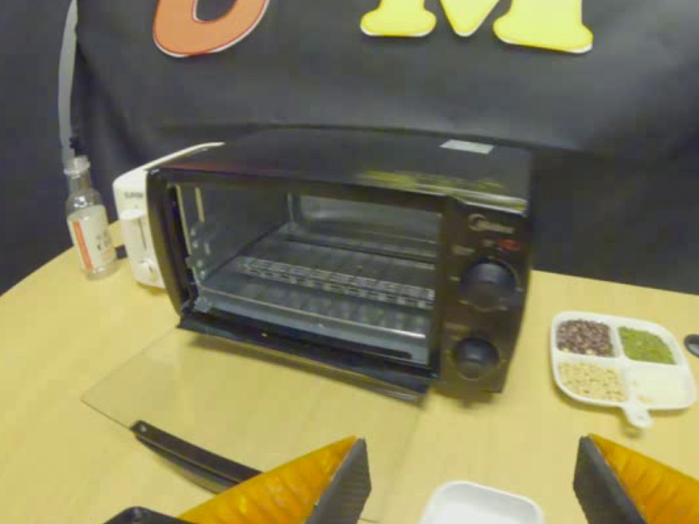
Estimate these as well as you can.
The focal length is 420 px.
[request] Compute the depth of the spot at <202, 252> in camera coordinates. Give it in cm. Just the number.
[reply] 44.3
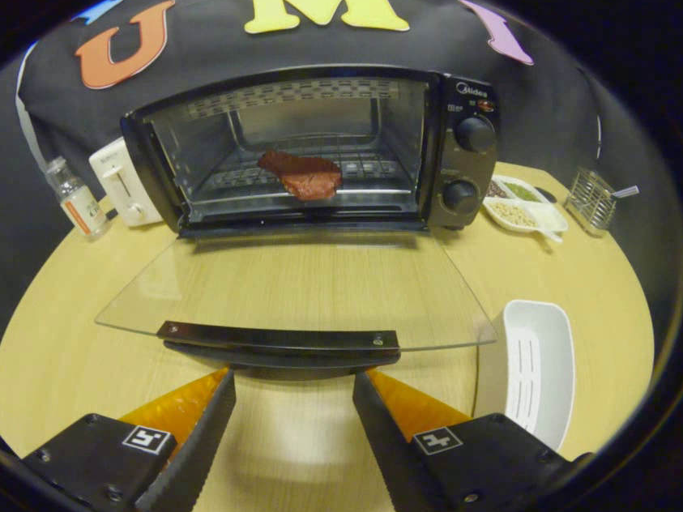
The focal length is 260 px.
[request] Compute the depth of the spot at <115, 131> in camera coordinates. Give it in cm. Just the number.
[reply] 37.9
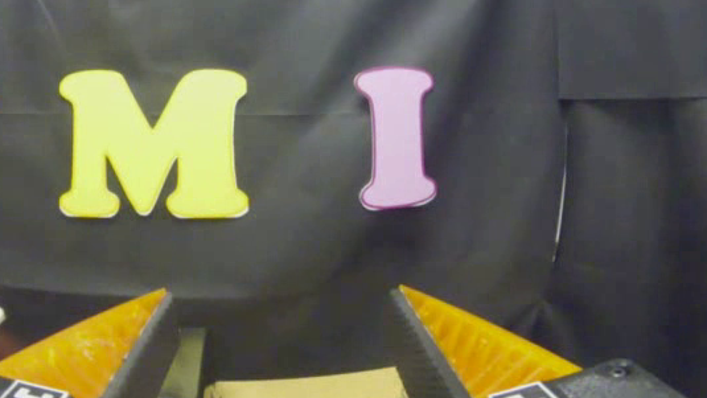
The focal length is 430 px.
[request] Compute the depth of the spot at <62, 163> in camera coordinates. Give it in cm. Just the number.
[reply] 63.1
